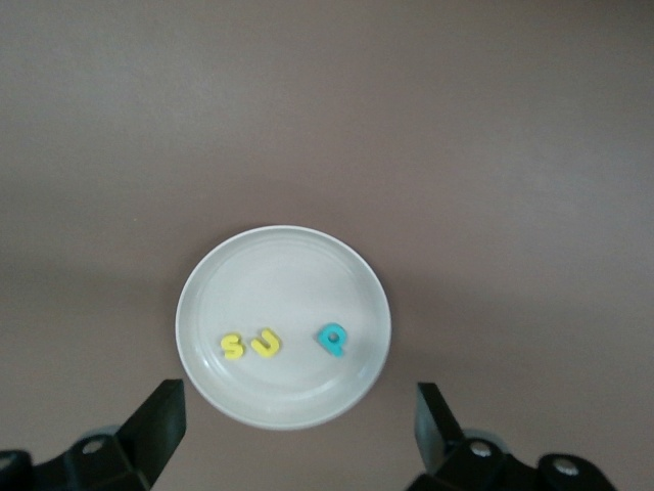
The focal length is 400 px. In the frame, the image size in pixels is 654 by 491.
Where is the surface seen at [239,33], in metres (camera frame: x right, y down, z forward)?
(-0.079, -0.188, 0.345)

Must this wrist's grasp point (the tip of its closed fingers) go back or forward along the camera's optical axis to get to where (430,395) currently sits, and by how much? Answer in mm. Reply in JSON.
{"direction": "back", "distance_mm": 31}

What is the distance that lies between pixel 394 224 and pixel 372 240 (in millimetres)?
27

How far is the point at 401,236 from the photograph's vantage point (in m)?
0.383

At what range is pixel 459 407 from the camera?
0.416 meters

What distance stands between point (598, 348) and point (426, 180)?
0.259 metres

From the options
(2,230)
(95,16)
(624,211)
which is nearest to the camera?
(95,16)

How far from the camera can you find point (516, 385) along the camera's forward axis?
0.415 meters

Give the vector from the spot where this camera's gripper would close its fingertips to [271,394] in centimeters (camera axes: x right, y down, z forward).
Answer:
(-4.8, 8.8, 23.3)

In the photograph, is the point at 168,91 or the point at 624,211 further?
the point at 624,211

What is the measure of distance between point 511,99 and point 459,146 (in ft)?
0.212

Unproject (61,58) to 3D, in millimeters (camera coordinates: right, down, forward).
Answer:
(-233, -164, 340)

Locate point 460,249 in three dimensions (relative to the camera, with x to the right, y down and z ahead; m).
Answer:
(0.128, 0.002, 0.388)

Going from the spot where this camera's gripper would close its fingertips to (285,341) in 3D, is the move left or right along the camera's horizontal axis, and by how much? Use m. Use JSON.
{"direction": "left", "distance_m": 0.033}

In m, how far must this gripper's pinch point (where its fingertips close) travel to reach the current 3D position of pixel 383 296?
0.211

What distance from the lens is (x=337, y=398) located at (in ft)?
1.287

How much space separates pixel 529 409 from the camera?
0.421 meters

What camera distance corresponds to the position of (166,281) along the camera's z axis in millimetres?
378

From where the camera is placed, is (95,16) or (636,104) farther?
(636,104)

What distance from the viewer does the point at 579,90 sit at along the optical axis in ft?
1.212

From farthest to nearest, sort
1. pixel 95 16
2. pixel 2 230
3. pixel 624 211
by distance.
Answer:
pixel 624 211
pixel 2 230
pixel 95 16

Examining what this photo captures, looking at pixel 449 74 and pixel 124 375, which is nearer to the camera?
pixel 449 74

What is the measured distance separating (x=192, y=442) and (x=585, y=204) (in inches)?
18.32

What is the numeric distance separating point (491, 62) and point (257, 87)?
21.5cm

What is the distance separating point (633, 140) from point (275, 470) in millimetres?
491

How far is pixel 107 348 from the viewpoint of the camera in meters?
0.386

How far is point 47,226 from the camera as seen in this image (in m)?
0.363
